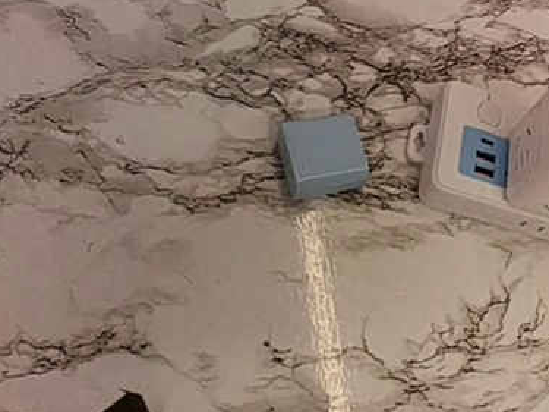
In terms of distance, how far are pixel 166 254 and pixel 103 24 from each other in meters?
0.170

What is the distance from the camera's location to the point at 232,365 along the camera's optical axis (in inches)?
9.91

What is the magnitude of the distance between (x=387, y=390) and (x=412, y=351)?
26 millimetres

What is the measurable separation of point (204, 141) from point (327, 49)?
10.7 cm

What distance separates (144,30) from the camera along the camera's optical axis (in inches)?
12.55

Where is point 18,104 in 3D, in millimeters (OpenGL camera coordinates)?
(-171, 62, -294)

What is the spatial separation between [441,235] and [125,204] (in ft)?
0.611

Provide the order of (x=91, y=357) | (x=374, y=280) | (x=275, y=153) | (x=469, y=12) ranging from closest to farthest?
(x=91, y=357), (x=374, y=280), (x=275, y=153), (x=469, y=12)

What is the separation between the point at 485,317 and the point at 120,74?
0.272 m

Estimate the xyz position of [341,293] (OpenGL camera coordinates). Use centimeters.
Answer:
(3.6, -4.9, -26.9)

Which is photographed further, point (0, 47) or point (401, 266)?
point (0, 47)

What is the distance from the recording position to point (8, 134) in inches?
11.29

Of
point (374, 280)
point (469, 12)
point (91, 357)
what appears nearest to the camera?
point (91, 357)

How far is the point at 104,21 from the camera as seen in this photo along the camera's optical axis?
32.0 centimetres

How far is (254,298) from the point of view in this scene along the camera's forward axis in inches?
10.43

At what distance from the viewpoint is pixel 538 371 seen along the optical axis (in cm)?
25.7

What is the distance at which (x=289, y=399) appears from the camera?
0.812 ft

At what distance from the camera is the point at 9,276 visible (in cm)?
25.8

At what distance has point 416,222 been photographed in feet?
0.937

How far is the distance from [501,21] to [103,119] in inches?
12.14

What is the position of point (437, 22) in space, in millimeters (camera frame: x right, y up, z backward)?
(120, 138, -341)

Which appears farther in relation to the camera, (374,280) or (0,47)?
(0,47)
